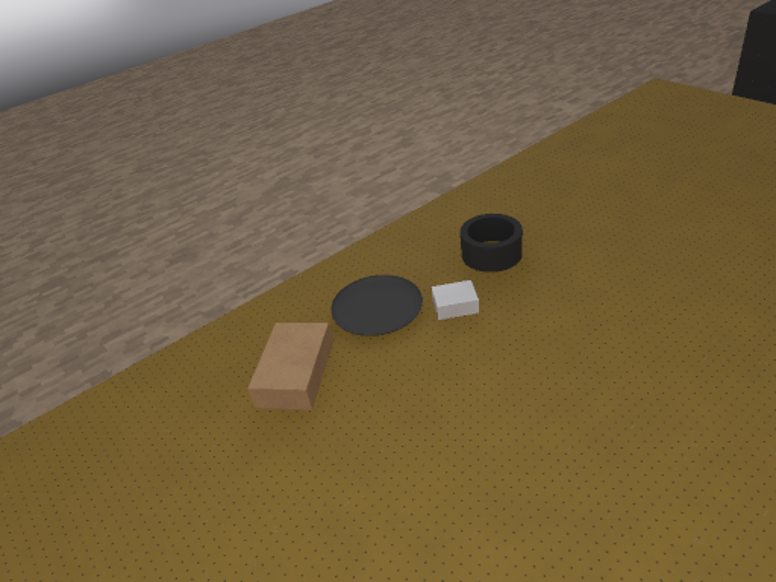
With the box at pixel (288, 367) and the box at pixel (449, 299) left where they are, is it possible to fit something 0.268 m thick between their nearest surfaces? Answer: no
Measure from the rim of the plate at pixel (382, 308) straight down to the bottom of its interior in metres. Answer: about 0.008 m
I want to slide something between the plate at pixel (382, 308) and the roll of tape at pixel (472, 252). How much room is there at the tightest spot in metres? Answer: about 0.100 m
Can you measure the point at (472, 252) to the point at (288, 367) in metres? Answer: about 0.353 m
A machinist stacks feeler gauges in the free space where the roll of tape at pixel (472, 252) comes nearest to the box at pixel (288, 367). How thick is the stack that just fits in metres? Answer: about 0.263 m
